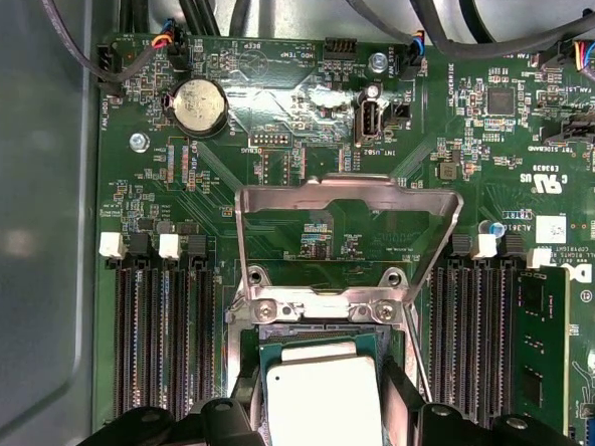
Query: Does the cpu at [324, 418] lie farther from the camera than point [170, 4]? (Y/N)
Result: N.
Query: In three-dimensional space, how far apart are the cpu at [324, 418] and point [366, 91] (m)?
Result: 0.124 m.
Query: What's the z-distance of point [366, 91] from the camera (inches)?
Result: 5.9 in.
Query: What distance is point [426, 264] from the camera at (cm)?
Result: 16.1 cm.
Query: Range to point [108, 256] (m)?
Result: 0.139 m.
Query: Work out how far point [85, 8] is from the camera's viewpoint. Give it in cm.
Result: 14.9 cm.
